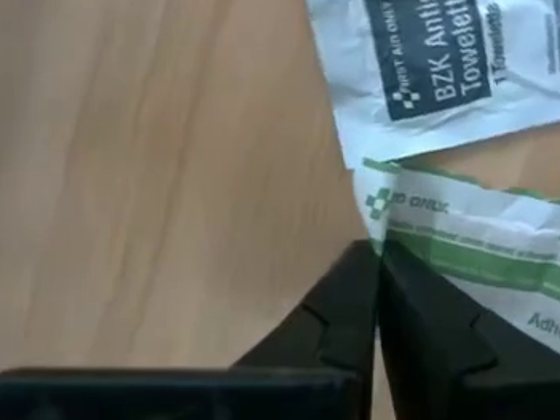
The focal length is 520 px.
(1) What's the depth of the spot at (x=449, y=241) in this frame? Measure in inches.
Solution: 3.5 inches
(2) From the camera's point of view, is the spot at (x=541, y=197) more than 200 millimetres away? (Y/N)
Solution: N
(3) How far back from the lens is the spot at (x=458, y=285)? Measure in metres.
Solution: 0.090 metres
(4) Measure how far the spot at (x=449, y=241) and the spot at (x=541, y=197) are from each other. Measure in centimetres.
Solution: 1.7 centimetres
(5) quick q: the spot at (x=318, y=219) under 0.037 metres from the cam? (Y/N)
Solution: N
